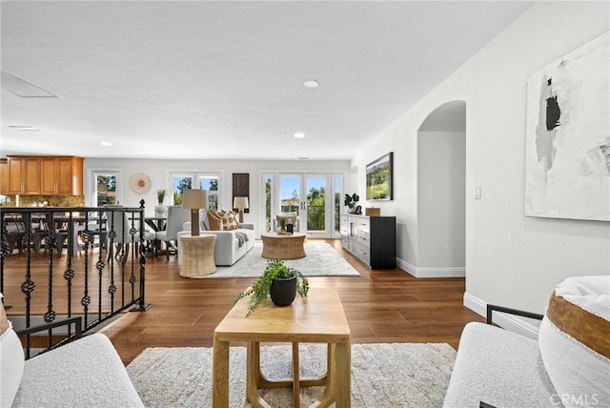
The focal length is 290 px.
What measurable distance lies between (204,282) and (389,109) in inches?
134

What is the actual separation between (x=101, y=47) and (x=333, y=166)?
260 inches

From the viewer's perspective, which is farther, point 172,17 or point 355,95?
point 355,95

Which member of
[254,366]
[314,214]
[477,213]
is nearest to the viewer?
[254,366]

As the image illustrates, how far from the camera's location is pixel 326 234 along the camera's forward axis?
8586 mm

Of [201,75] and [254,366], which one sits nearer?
[254,366]

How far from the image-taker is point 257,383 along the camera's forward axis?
4.92 feet

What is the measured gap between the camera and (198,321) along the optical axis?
2424mm

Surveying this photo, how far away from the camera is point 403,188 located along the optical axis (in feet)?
14.1

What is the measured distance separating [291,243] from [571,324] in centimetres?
444

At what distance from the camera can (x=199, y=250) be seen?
3.95 m

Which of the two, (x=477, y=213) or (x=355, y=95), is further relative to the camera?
(x=355, y=95)

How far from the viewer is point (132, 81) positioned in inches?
123

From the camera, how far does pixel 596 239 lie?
5.10 ft

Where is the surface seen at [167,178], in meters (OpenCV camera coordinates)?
(-3.95, -0.72, 8.25)

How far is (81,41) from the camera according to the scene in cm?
235

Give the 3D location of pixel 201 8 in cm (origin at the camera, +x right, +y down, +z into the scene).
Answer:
(-71, -134, 197)

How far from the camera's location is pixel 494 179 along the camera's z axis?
2.37 meters

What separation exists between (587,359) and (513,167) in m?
1.83

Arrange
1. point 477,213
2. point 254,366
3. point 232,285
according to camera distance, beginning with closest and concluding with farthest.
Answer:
point 254,366 → point 477,213 → point 232,285

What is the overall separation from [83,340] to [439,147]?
13.1ft

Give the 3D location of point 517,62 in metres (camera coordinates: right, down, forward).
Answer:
(1.56, -1.04, 2.12)

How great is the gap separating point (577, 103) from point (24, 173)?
1043 centimetres
